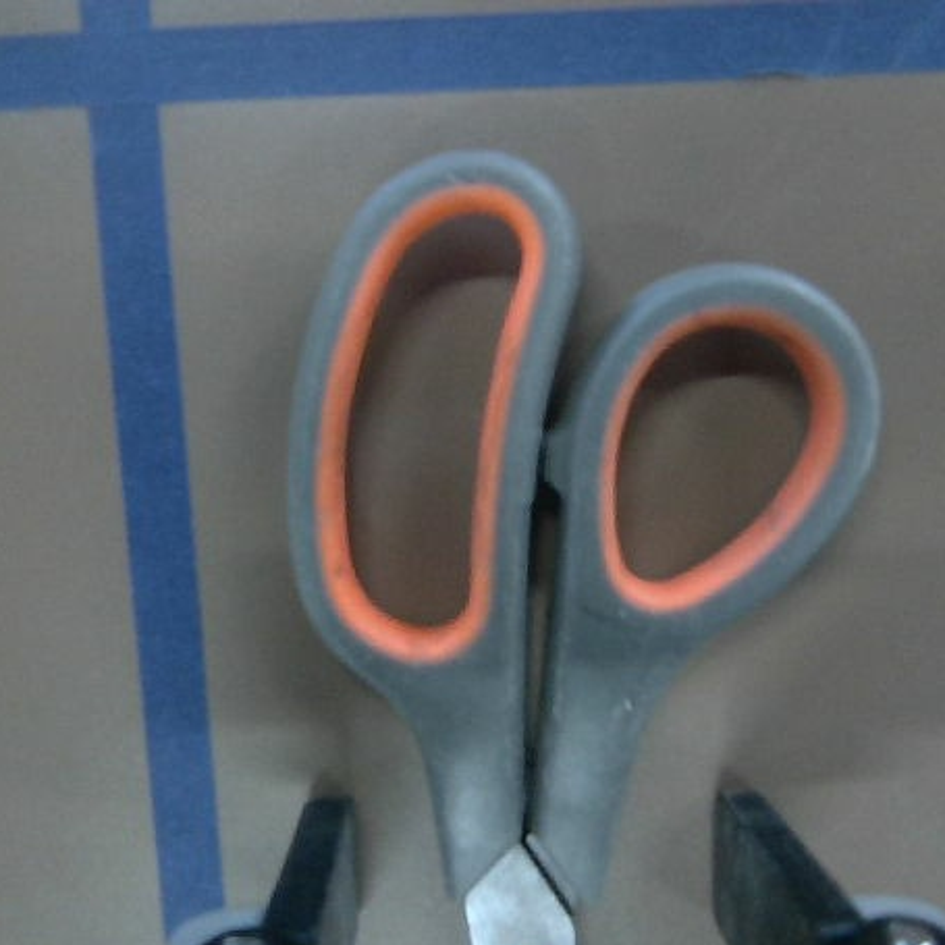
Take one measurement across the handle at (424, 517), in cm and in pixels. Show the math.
Actual size ≈ 3.4 cm
Edges: (289, 504), (529, 528)
Size in pixels = sqrt((529 - 289)^2 + (528 - 504)^2) = 241 px
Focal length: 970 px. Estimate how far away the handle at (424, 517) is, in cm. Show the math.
Distance = focal length * actual size / size in pixels = 970 * 3.4 / 241 = 13.7 cm
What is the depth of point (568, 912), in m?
0.144
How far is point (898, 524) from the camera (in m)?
0.142
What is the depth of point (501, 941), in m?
0.144
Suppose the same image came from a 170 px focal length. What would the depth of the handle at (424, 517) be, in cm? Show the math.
Distance = focal length * actual size / size in pixels = 170 * 3.4 / 241 = 2.4 cm
